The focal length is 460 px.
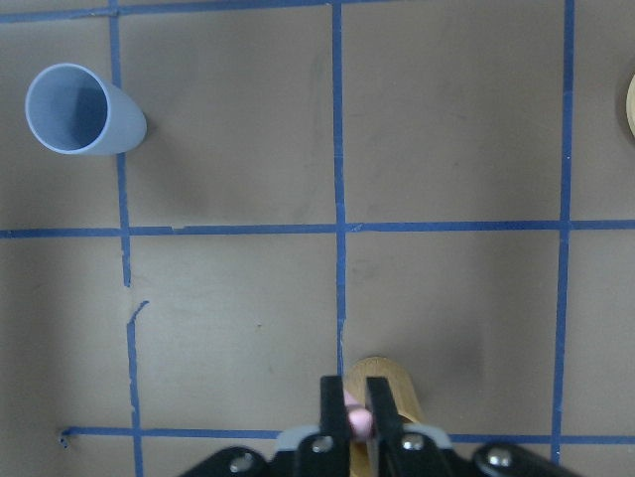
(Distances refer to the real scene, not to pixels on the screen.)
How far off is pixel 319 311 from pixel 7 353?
1.250ft

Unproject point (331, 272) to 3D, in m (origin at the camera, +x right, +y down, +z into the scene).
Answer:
(0.010, 0.041, 0.510)

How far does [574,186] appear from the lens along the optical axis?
0.483 metres

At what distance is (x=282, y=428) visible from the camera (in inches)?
20.95

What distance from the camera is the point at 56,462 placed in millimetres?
557

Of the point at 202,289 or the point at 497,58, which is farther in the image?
the point at 202,289

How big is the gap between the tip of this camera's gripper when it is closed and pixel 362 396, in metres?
0.266

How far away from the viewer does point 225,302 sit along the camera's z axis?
1.712 ft

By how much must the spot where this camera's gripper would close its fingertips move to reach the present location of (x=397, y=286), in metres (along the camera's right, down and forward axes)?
(0.071, -0.004, 0.347)

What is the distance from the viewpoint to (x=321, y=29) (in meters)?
0.484

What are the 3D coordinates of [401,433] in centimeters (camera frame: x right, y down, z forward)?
(2.0, 5.1, 11.8)

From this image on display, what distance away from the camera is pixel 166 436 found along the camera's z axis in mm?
543

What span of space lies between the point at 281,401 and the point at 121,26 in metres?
0.454

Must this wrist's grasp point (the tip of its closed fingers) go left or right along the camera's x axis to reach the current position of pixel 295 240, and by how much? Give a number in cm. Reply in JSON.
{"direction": "left", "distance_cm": 4.2}

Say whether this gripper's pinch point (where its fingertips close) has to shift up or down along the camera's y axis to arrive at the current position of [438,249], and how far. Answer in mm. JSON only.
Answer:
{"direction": "up", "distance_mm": 44}

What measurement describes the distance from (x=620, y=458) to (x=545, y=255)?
24.7cm

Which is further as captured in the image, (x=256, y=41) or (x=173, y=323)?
(x=173, y=323)

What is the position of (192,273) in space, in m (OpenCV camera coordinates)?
(-0.148, 0.043, 0.521)

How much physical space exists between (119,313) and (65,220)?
123 millimetres

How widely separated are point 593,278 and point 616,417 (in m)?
0.160

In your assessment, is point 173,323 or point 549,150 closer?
point 549,150

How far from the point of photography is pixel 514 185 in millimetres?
487

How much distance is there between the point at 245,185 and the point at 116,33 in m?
0.217

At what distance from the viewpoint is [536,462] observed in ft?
0.338

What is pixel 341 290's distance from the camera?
0.511m
